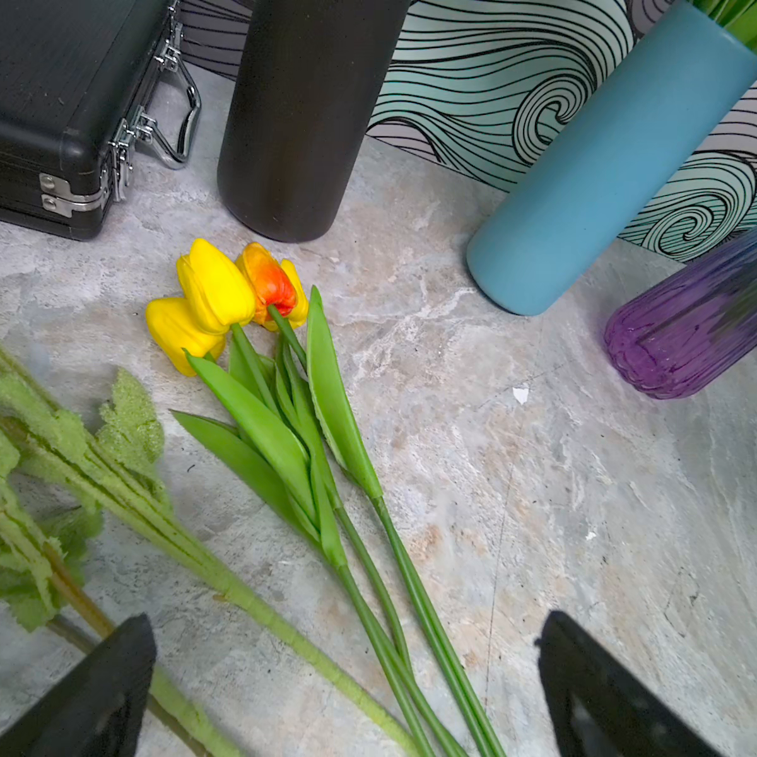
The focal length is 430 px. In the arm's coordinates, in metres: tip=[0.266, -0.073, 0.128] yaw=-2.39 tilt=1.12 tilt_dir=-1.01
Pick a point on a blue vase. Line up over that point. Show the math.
Blue vase: at (600, 171)
Going straight down, the gripper lands at: (244, 669)
Error right in the image ≈ 0.201 m
Error up in the image ≈ 0.293 m
Image right, in the arm's axes = (cos(yaw), sin(yaw)) = (cos(-2.39), sin(-2.39)) = (-0.731, -0.683)
Image up, in the arm's axes = (-sin(yaw), cos(yaw)) = (0.683, -0.731)
Move = error right × image right + error up × image up = 0.201 × (-0.731, -0.683) + 0.293 × (0.683, -0.731) = (0.053, -0.351) m
Goal = tip + move = (0.266, -0.073) + (0.053, -0.351) = (0.319, -0.424) m
Length of the move = √(0.053² + (-0.351)²) = 0.355 m
Lined up before moving (within 0.02 m)? 0.355 ≥ 0.02, so no
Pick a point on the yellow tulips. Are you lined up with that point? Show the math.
Yellow tulips: at (214, 289)
Going straight down, the gripper lands at: (244, 669)
Error right in the image ≈ -0.048 m
Error up in the image ≈ 0.150 m
Image right, in the arm's axes = (cos(yaw), sin(yaw)) = (cos(-2.39), sin(-2.39)) = (-0.731, -0.683)
Image up, in the arm's axes = (-sin(yaw), cos(yaw)) = (0.683, -0.731)
Move = error right × image right + error up × image up = -0.048 × (-0.731, -0.683) + 0.150 × (0.683, -0.731) = (0.138, -0.077) m
Goal = tip + move = (0.266, -0.073) + (0.138, -0.077) = (0.404, -0.150) m
Length of the move = √(0.138² + (-0.077)²) = 0.158 m
Lined up (within 0.02 m)? 0.158 ≥ 0.02, so no
